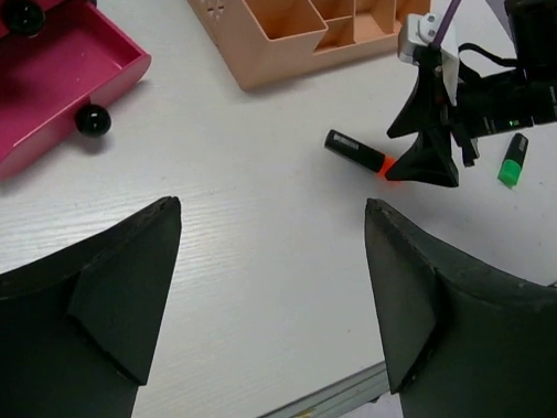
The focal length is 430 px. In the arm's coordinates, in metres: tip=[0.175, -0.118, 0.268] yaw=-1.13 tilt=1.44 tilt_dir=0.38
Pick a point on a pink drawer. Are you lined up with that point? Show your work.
Pink drawer: pixel (21, 94)
Going straight down, the gripper lands at: (149, 328)
Error right in the image ≈ -0.147 m
Error up in the image ≈ 0.188 m
Image right, in the arm's axes = (cos(yaw), sin(yaw)) = (cos(-1.13), sin(-1.13)) = (0.427, -0.904)
Image up, in the arm's axes = (-sin(yaw), cos(yaw)) = (0.904, 0.427)
Move = error right × image right + error up × image up = -0.147 × (0.427, -0.904) + 0.188 × (0.904, 0.427) = (0.107, 0.213) m
New position = tip + move = (0.175, -0.118) + (0.107, 0.213) = (0.282, 0.095) m
Length of the move = √(0.107² + 0.213²) = 0.238 m
Lined up (within 0.02 m)? 0.238 ≥ 0.02, so no
